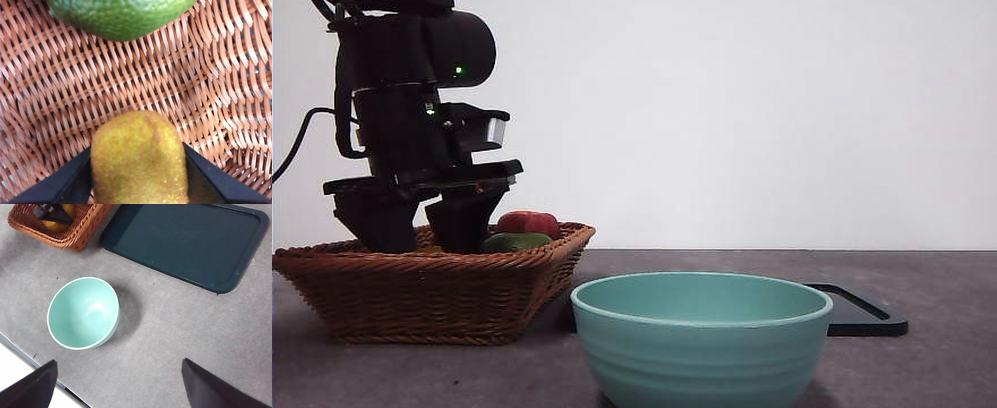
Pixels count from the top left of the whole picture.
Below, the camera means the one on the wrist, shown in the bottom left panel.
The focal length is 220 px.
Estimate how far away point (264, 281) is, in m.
0.33
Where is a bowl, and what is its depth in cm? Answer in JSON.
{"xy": [84, 313], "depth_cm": 39.3}
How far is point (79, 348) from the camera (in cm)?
28.9
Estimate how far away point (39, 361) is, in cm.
39.3
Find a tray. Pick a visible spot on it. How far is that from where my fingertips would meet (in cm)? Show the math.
Where the fingertips would meet: pixel (121, 366), depth ≈ 12.3 cm
Tray: pixel (188, 238), depth ≈ 39.1 cm
Forward = object depth − fingertip depth = 39.1 − 12.3 = 26.8 cm
Right of the fingertips ≈ 12.1 cm
Down from the fingertips ≈ -16.1 cm
Total distance = √(forward² + right² + down²) = √(26.8² + 12.1² + (-16.1)²) = 33.5 cm
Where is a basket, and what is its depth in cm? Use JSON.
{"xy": [87, 231], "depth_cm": 41.9}
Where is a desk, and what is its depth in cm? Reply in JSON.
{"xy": [164, 343], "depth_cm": 34.3}
